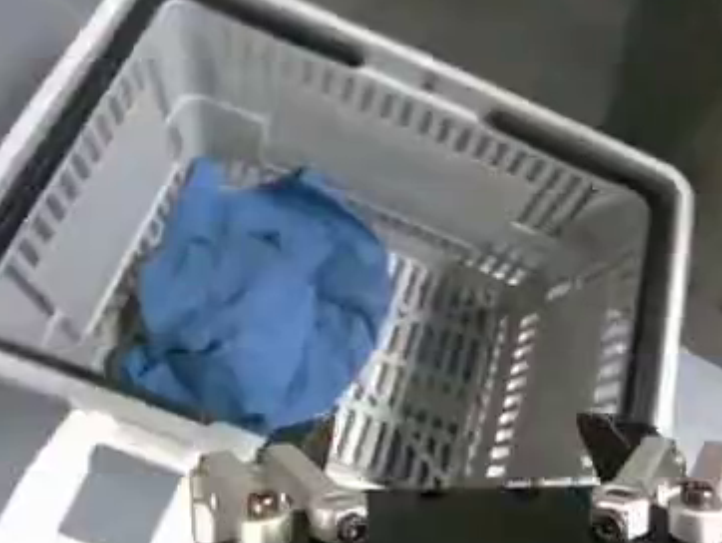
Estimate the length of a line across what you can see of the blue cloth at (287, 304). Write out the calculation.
Real size ≈ 19.5 cm
Edges: (149, 258), (376, 334)
Size in the image = √((376 - 149)² + (334 - 258)²) = 239 px
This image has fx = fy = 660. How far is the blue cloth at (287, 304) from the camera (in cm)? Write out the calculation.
Depth = focal length · real size / size in the image = 660 · 19.5 / 239 = 53.8 cm
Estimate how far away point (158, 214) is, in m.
0.581
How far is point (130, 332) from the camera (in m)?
0.547
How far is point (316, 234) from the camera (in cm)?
56.0
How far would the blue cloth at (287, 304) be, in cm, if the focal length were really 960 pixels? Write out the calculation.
Depth = focal length · real size / size in the image = 960 · 19.5 / 239 = 78.3 cm
